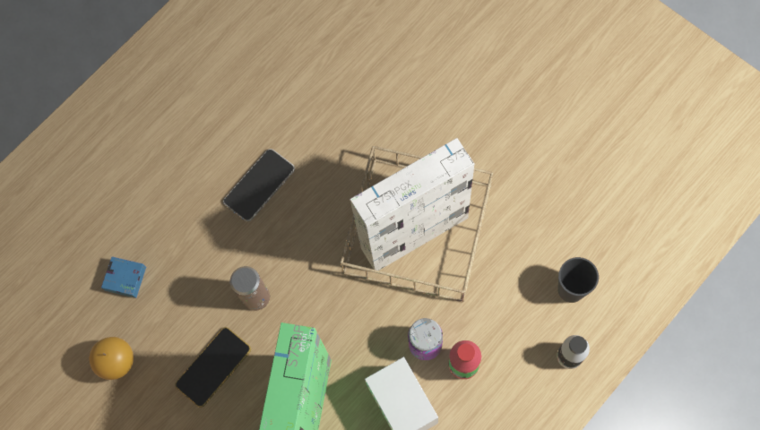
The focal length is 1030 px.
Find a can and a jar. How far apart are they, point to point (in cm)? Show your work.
Can: at (250, 288), depth: about 181.4 cm
Jar: at (425, 339), depth: about 180.9 cm
Difference in the image plane: about 32.1 cm
Depth difference = 181.4 - 180.9 = 0.5 cm
Distance = sqrt(difference in the image plane^2 + depth difference^2) = sqrt(32.1^2 + 0.5^2) = 32.1 cm
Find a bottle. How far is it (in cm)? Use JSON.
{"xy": [573, 351], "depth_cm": 177.7}
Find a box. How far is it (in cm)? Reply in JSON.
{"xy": [414, 204], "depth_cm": 170.9}
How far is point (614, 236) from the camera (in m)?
1.95
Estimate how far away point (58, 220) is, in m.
2.01
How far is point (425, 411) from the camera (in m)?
1.77
